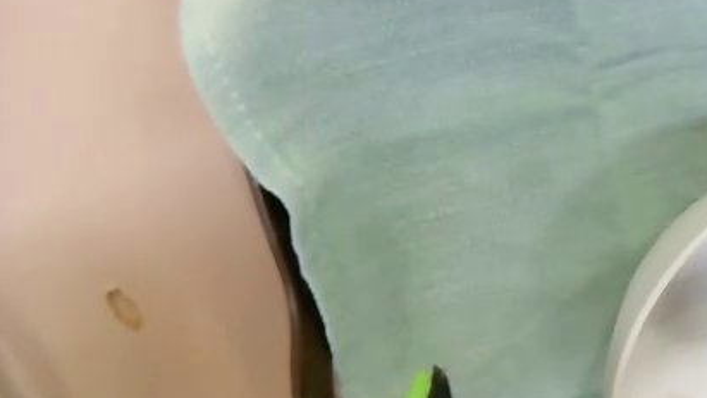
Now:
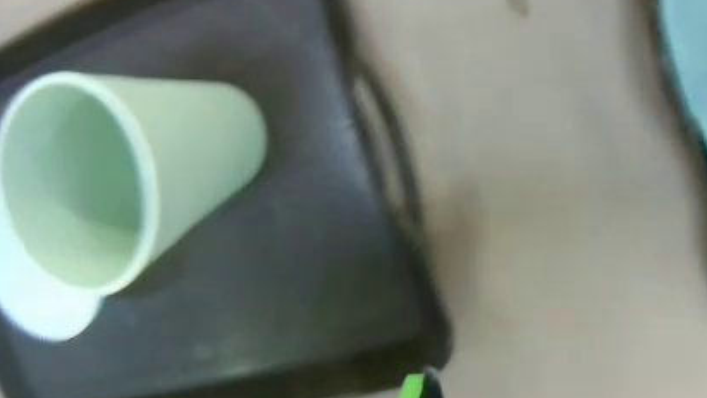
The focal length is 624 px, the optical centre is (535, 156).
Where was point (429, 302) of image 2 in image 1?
out of view
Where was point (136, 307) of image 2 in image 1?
out of view
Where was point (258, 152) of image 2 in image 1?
out of view
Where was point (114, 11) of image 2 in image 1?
out of view
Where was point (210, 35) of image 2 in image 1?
out of view
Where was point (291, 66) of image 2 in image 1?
out of view
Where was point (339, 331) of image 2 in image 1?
out of view
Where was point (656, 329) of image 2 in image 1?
out of view
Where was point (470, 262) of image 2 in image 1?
out of view
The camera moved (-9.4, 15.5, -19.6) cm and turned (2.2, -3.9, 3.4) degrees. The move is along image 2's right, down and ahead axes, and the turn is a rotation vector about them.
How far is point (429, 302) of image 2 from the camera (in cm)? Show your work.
In image 1: out of view, so can't triangulate
Depth ≈ 37.4 cm
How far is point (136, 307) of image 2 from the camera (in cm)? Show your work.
In image 1: out of view, so can't triangulate
Depth ≈ 33.4 cm
